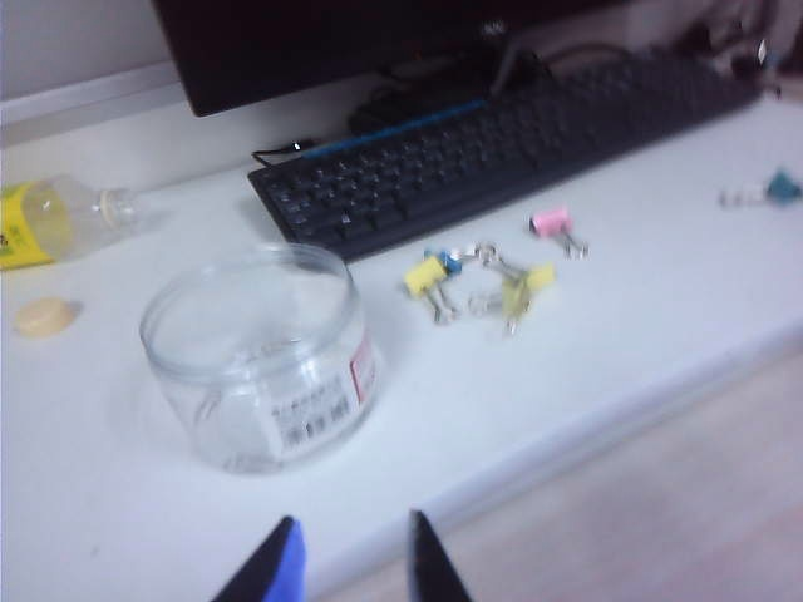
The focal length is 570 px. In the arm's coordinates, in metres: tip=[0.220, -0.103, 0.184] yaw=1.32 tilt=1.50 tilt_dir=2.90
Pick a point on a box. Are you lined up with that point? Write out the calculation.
Box: at (265, 358)
Where the gripper would land, going straight down: below the image
Gap right in the image ≈ -0.061 m
Gap up in the image ≈ 0.122 m
Image right, in the arm's axes = (cos(yaw), sin(yaw)) = (cos(1.32), sin(1.32)) = (0.248, 0.969)
Image up, in the arm's axes = (-sin(yaw), cos(yaw)) = (-0.969, 0.248)
Move = gap right × image right + gap up × image up = -0.061 × (0.248, 0.969) + 0.122 × (-0.969, 0.248) = (-0.133, -0.029) m
Goal = tip + move = (0.220, -0.103) + (-0.133, -0.029) = (0.087, -0.132) m
Length of the move = √((-0.133)² + (-0.029)²) = 0.136 m
Lined up (within 0.02 m)? 0.136 ≥ 0.02, so no
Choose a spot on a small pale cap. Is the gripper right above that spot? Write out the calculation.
Small pale cap: at (44, 317)
Where the gripper would land, going straight down: below the image
Gap right in the image ≈ -0.252 m
Gap up in the image ≈ 0.247 m
Image right, in the arm's axes = (cos(yaw), sin(yaw)) = (cos(1.32), sin(1.32)) = (0.248, 0.969)
Image up, in the arm's axes = (-sin(yaw), cos(yaw)) = (-0.969, 0.248)
Move = gap right × image right + gap up × image up = -0.252 × (0.248, 0.969) + 0.247 × (-0.969, 0.248) = (-0.302, -0.183) m
Goal = tip + move = (0.220, -0.103) + (-0.302, -0.183) = (-0.082, -0.286) m
Length of the move = √((-0.302)² + (-0.183)²) = 0.353 m
Lined up (within 0.02 m)? 0.353 ≥ 0.02, so no
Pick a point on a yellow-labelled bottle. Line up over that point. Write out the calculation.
Yellow-labelled bottle: at (50, 220)
Where the gripper would land, going straight down: below the image
Gap right in the image ≈ -0.284 m
Gap up in the image ≈ 0.340 m
Image right, in the arm's axes = (cos(yaw), sin(yaw)) = (cos(1.32), sin(1.32)) = (0.248, 0.969)
Image up, in the arm's axes = (-sin(yaw), cos(yaw)) = (-0.969, 0.248)
Move = gap right × image right + gap up × image up = -0.284 × (0.248, 0.969) + 0.340 × (-0.969, 0.248) = (-0.400, -0.191) m
Goal = tip + move = (0.220, -0.103) + (-0.400, -0.191) = (-0.180, -0.294) m
Length of the move = √((-0.400)² + (-0.191)²) = 0.443 m
Lined up to begin with (within 0.02 m)? 0.443 ≥ 0.02, so no
